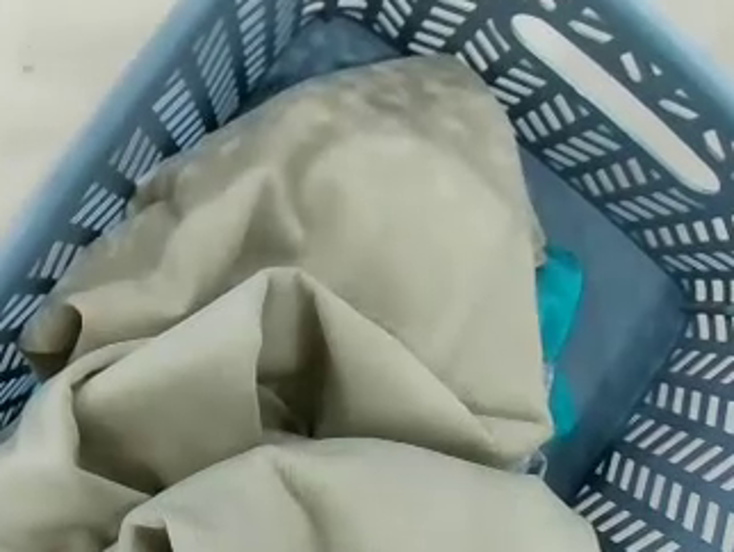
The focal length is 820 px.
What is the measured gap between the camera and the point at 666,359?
0.329 metres

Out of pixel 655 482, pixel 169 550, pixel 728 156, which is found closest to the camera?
pixel 169 550

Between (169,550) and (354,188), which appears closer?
(169,550)

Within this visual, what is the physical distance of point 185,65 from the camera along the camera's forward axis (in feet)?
0.657

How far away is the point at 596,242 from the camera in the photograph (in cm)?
32.9

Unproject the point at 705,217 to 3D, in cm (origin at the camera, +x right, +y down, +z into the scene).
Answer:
(11.7, -2.2, 27.0)

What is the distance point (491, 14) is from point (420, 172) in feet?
0.183

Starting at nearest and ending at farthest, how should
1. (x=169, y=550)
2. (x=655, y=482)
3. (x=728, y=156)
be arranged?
(x=169, y=550) < (x=728, y=156) < (x=655, y=482)

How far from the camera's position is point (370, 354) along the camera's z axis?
0.211m

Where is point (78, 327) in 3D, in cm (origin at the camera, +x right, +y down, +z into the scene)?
(-7.3, 1.2, 19.9)

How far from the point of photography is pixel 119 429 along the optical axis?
187mm

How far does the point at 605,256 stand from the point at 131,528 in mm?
230

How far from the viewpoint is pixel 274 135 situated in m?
0.234

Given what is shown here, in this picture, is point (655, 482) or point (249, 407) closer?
point (249, 407)

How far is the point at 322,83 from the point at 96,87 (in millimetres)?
104

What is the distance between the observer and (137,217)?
0.723ft

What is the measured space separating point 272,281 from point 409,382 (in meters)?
0.046

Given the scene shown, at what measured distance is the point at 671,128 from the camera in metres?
0.236

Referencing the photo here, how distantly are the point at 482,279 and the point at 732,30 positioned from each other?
196 mm

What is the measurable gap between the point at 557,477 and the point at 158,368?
197 millimetres

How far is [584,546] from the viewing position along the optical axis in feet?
0.711

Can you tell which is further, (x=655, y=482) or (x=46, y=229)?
(x=655, y=482)

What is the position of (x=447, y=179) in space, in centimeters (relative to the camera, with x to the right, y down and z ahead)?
(2.5, -2.9, 24.7)
